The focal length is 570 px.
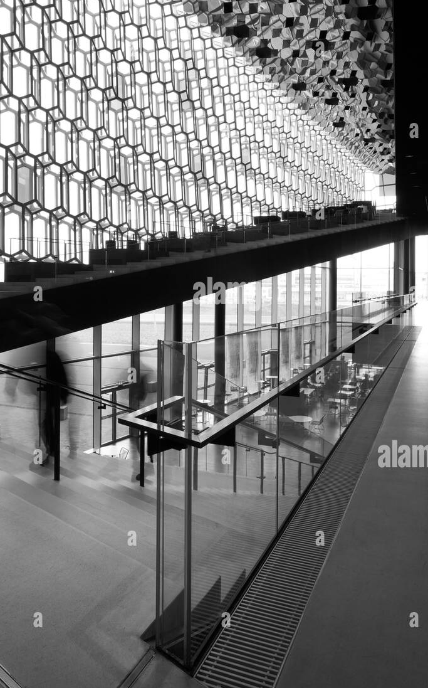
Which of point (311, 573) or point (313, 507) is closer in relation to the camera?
point (311, 573)

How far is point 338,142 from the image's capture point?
1394 inches

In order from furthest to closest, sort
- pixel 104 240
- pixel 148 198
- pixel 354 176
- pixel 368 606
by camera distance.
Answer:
pixel 354 176 → pixel 148 198 → pixel 104 240 → pixel 368 606

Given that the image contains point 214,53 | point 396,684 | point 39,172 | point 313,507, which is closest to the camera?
point 396,684

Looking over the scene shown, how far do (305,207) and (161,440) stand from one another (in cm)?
2723

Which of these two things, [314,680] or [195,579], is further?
[195,579]

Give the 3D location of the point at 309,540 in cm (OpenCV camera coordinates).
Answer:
(48, 99, 289)

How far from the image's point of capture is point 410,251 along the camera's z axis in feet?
115

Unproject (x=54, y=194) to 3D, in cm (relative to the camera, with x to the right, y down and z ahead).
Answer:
(-352, -330, 1246)

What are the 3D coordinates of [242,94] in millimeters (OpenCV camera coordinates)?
(1080, -9551, 21350)

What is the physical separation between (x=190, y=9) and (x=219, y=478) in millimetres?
17602

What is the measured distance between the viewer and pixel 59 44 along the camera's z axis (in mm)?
12527

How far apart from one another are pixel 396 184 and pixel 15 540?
932 inches

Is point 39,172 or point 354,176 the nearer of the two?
point 39,172

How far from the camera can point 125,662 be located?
7.89 ft

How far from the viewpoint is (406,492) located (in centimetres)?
337

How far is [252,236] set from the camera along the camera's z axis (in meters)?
13.5

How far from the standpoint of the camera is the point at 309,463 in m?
3.59

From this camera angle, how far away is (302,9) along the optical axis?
15843 mm

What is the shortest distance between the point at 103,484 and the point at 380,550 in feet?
14.7

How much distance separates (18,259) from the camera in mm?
8168

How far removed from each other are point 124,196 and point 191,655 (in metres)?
14.0

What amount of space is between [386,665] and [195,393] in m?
1.12
